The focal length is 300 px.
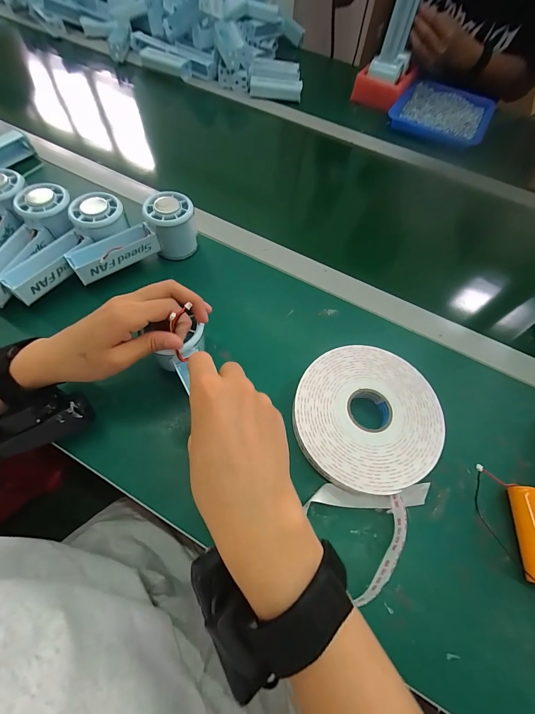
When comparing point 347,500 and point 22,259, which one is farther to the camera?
point 22,259

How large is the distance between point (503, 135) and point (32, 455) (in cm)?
147.8

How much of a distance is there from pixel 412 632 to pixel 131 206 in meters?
0.56

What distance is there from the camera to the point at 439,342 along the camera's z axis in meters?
0.36

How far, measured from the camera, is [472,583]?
247 millimetres

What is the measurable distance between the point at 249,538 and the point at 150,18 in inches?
41.31

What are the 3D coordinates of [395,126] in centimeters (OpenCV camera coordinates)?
(24.5, -44.0, 57.9)

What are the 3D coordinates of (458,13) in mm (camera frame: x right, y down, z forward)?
(401, -721, 637)

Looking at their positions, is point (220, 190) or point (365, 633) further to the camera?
point (220, 190)

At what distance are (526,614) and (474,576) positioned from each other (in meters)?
0.04

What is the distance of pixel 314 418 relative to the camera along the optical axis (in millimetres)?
285

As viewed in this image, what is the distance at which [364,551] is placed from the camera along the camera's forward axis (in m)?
0.25

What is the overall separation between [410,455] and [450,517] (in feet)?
0.21

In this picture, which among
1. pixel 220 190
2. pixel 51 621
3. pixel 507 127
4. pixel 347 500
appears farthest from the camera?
pixel 220 190

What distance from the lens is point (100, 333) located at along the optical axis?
224mm

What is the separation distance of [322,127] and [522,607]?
70.8cm

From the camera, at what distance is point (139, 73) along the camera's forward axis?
661 mm

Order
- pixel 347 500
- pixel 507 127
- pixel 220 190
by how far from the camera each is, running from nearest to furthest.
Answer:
pixel 347 500, pixel 507 127, pixel 220 190

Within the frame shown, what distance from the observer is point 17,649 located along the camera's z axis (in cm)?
15.7

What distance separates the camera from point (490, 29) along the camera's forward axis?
636mm

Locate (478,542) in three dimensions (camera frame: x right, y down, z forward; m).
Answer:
(0.182, 0.160, 0.261)

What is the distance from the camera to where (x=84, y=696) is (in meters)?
0.15

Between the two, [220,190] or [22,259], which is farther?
[220,190]
